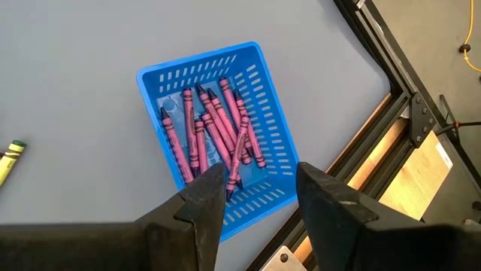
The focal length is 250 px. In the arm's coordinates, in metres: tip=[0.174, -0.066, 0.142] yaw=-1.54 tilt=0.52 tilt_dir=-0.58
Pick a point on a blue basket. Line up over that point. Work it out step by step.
Blue basket: at (265, 79)
Spot straight below the gripper: (204, 161)
Offset right in the picture: about 0.050 m
Offset up in the picture: about 0.079 m
Picture right, in the arm's axes = (cos(yaw), sin(yaw)) = (cos(-1.54), sin(-1.54)) = (0.031, -1.000)
Picture up, in the arm's axes = (-sin(yaw), cos(yaw)) = (1.000, 0.031)
Move = offset right * picture right + offset up * picture up = 0.050 * (0.031, -1.000) + 0.079 * (1.000, 0.031) = (0.081, -0.048) m
Target = tip + move = (0.174, -0.066) + (0.081, -0.048) = (0.255, -0.114) m
Distance to move = sqrt(0.081^2 + (-0.048)^2) = 0.094 m
Already lined up (within 0.02 m)? 0.094 >= 0.02, so no
